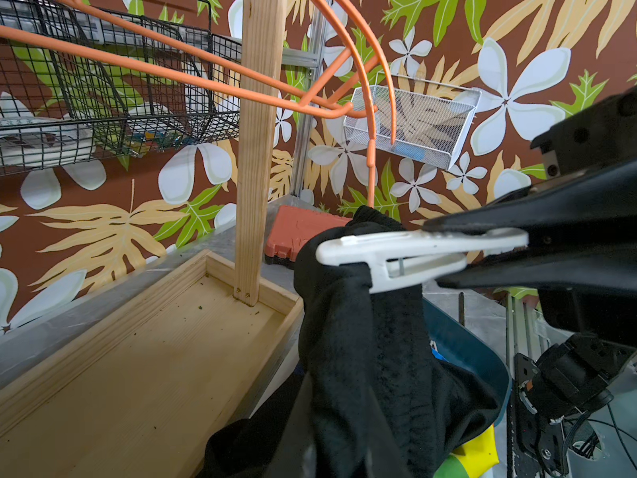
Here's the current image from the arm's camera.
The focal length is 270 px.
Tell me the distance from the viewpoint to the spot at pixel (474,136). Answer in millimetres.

620

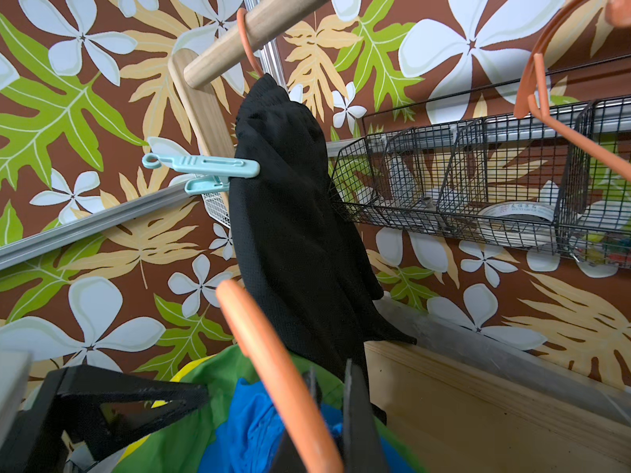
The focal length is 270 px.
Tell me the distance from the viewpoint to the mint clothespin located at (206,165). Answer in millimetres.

183

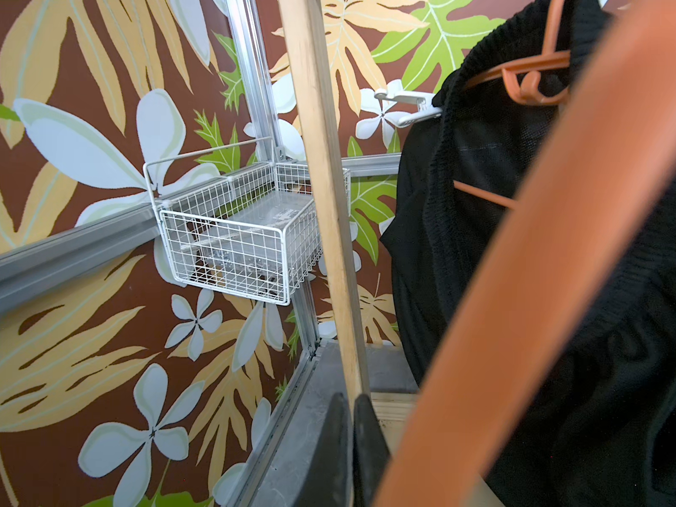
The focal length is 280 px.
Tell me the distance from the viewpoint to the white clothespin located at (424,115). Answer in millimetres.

270

